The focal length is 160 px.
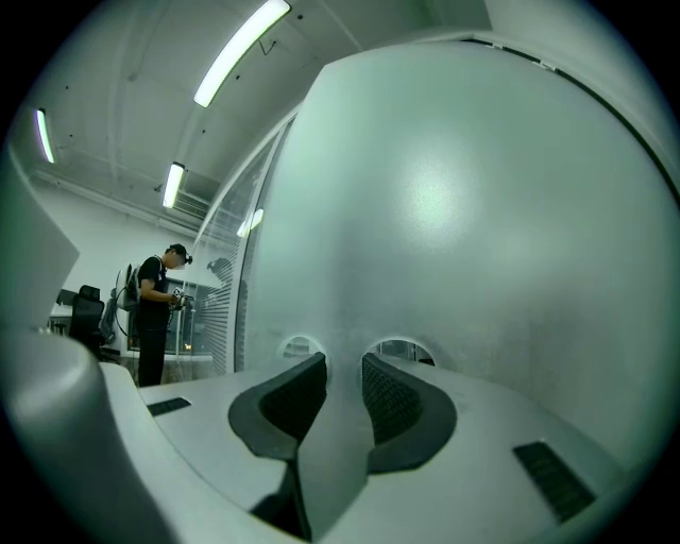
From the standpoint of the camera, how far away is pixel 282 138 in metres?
0.79

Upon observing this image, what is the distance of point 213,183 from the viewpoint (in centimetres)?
253.2

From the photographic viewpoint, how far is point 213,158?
6.689 feet

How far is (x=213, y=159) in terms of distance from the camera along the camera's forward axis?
205.8 centimetres

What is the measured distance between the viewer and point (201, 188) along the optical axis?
2.57m

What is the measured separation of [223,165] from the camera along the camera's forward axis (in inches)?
87.45

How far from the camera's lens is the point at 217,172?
2.33 m
